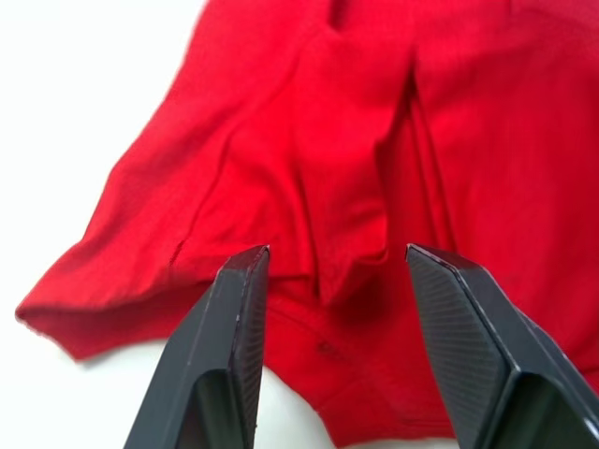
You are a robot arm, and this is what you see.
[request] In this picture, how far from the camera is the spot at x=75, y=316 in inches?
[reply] 5.4 inches.
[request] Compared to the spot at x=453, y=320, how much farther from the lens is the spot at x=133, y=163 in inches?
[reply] 3.3 inches.
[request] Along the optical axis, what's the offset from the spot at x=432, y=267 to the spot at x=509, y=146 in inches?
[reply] 1.7 inches.
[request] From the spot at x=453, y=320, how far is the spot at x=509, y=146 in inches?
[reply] 3.2 inches.
